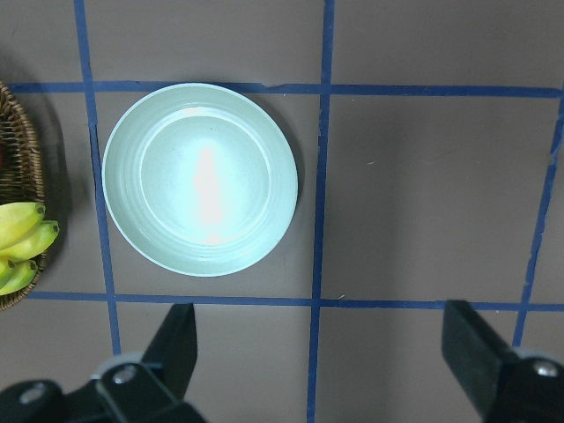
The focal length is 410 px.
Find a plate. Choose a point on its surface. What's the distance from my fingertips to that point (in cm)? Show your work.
Where the fingertips would meet: pixel (318, 310), depth: about 15.9 cm
Plate: pixel (200, 178), depth: about 43.3 cm
Ahead = object depth - fingertip depth = 43.3 - 15.9 = 27.4 cm
Right of the fingertips: about -10.4 cm
Down from the fingertips: about -7.2 cm
Distance = sqrt(ahead^2 + right^2 + down^2) = sqrt(27.4^2 + (-10.4)^2 + (-7.2)^2) = 30.2 cm
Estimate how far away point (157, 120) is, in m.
0.410
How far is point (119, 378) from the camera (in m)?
0.096
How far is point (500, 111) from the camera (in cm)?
41.3
